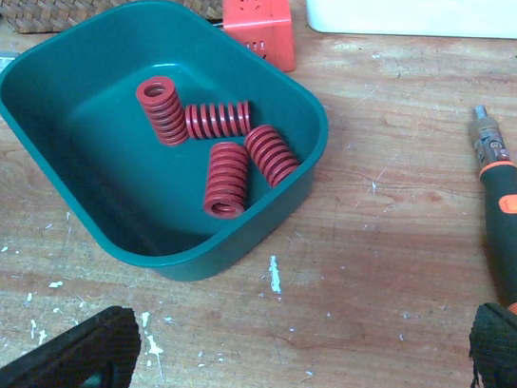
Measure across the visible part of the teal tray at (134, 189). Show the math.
Real size ≈ 16.3 cm
Edge pixels: (68, 205), (257, 56)
Apparent size = √((257 − 68)² + (205 − 56)²) = 241 px
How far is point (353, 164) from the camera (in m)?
0.304
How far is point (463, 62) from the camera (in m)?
0.364
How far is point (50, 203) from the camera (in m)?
0.294
